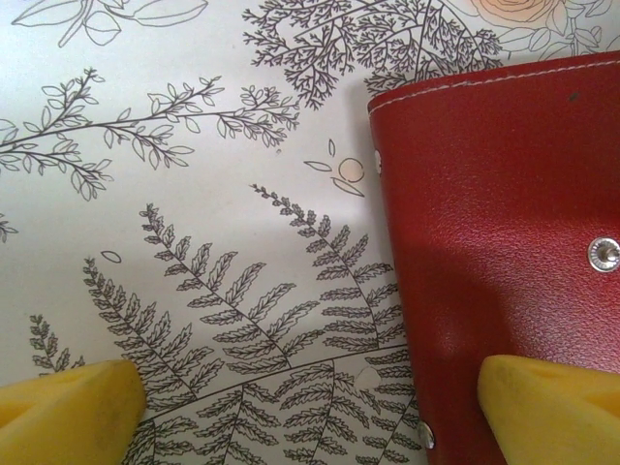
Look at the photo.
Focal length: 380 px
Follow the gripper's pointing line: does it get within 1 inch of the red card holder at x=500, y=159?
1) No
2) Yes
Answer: 1
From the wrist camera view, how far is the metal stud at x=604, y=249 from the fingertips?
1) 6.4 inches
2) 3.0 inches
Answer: 2
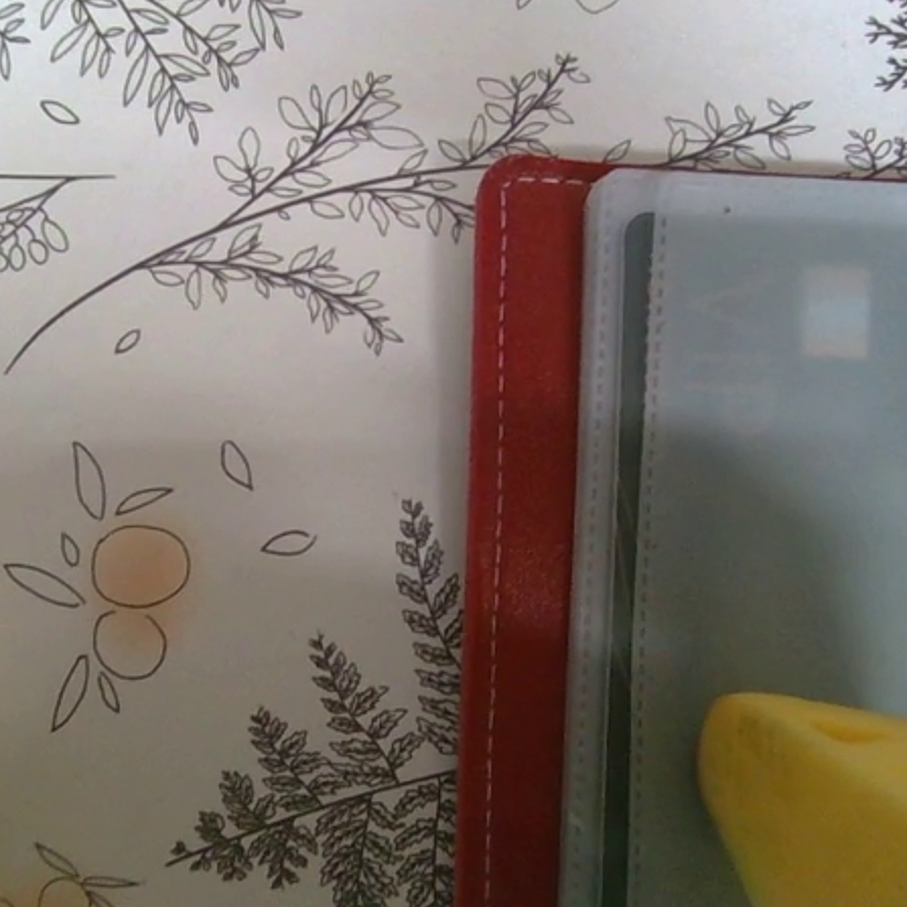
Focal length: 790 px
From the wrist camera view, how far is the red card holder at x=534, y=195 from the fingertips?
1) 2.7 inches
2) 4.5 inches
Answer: 1
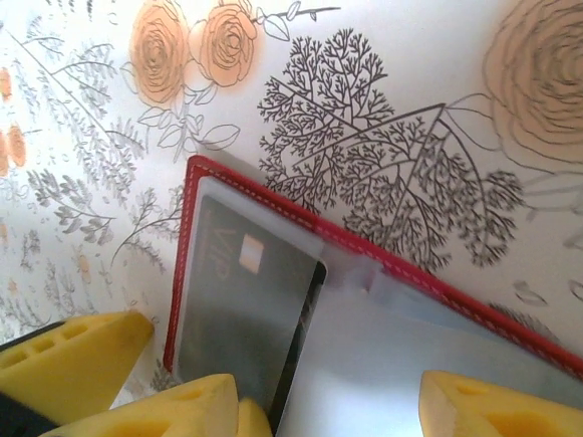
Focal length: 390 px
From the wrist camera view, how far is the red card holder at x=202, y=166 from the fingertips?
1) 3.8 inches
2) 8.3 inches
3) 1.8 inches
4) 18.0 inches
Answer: 1
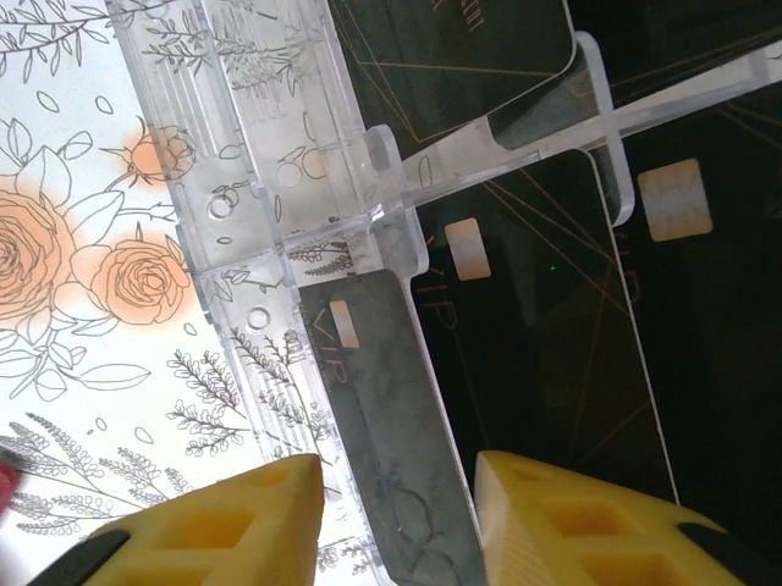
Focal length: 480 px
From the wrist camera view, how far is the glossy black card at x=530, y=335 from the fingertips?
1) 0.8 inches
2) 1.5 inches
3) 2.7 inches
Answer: 2
